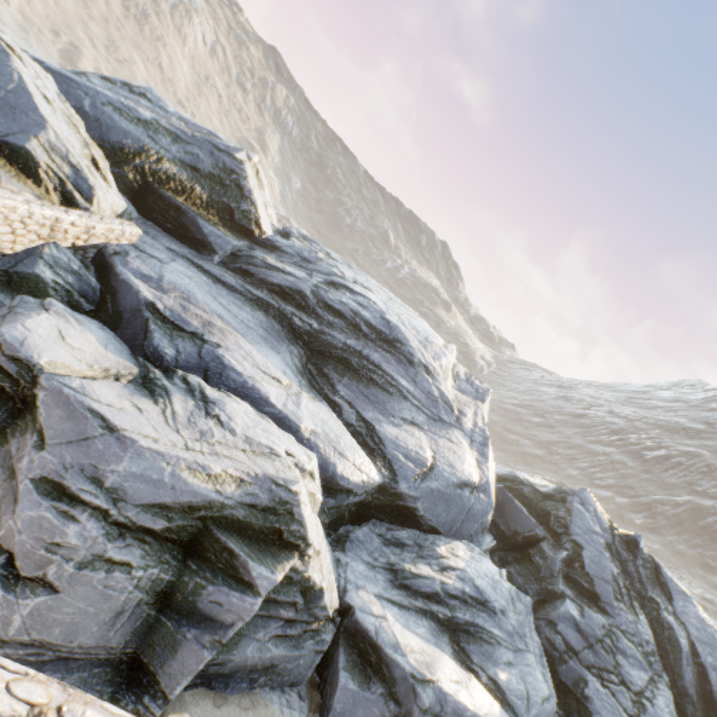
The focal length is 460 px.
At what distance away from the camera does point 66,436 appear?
261 inches

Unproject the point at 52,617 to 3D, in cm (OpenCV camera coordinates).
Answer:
(-384, 329, 604)

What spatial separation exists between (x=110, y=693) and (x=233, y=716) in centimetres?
230

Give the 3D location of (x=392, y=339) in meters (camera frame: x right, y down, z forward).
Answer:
(1.41, -0.72, 17.85)

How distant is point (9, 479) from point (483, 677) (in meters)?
10.6

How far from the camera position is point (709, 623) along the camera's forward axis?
16368 millimetres

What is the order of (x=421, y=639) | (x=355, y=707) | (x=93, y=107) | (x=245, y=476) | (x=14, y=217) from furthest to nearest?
(x=93, y=107)
(x=421, y=639)
(x=14, y=217)
(x=355, y=707)
(x=245, y=476)

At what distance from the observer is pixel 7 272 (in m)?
10.5

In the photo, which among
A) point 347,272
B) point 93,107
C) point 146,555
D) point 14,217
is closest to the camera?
point 146,555

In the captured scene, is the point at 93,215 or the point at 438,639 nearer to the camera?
the point at 438,639

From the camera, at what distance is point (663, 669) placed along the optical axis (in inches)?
566

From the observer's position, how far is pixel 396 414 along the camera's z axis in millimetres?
15666

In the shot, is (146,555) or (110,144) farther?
(110,144)

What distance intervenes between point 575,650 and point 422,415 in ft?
29.0

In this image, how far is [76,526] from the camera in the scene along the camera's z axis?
5.97 m

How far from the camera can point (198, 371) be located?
11111 mm

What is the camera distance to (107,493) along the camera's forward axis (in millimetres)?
6329

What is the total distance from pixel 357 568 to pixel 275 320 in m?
8.42

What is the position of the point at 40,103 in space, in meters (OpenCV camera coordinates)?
(-7.59, -6.14, 11.76)

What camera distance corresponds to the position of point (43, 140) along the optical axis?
11.4 m

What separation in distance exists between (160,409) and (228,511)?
7.53ft

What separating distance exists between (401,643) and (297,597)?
9.54ft

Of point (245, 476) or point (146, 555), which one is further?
point (245, 476)
